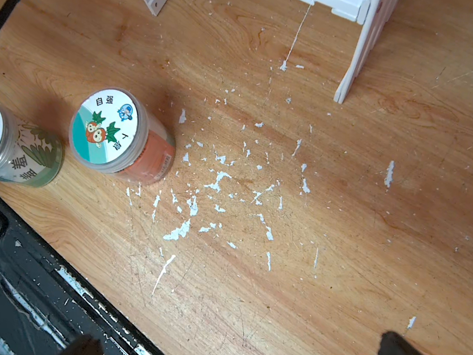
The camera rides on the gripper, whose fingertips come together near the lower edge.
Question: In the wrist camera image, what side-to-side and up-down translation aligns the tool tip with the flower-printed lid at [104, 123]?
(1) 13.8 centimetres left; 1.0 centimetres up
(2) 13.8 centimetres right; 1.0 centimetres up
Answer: (1) 13.8 centimetres left; 1.0 centimetres up

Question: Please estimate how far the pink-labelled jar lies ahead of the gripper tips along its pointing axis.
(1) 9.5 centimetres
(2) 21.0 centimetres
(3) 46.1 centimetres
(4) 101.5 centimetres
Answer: (2) 21.0 centimetres

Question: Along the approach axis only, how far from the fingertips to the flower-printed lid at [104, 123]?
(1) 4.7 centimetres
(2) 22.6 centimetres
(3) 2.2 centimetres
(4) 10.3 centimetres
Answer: (2) 22.6 centimetres

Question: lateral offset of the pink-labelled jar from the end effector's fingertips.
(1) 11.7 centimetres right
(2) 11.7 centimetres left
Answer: (2) 11.7 centimetres left

